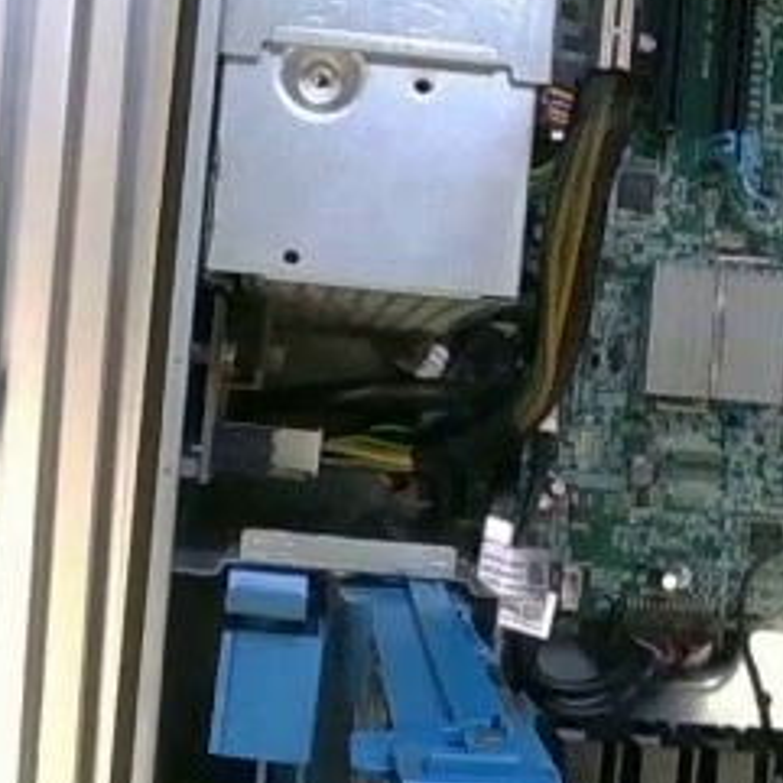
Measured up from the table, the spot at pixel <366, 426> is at 3in.
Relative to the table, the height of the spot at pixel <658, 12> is 1in.
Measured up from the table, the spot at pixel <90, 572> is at 0in.
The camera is 17in above the table.
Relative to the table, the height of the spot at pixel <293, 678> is 6in.
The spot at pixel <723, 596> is 1in above the table.
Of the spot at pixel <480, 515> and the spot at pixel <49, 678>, the spot at pixel <49, 678> is lower.
